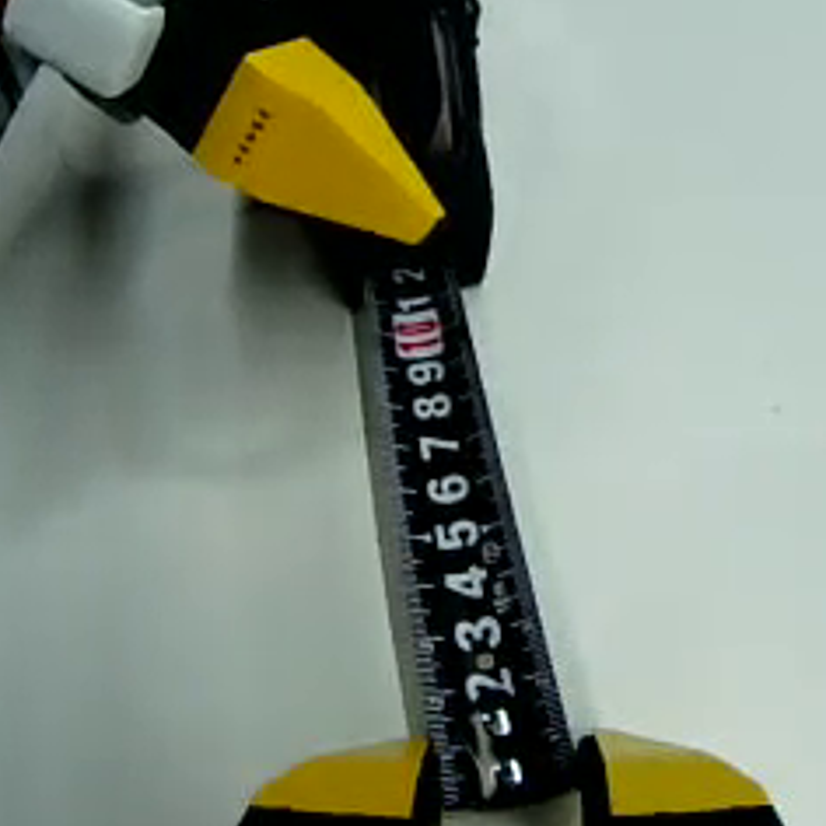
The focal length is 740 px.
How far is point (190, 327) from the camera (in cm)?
18.4
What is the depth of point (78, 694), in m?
0.130
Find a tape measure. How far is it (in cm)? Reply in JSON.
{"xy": [463, 600], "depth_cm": 12.8}
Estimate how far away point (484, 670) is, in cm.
12.0
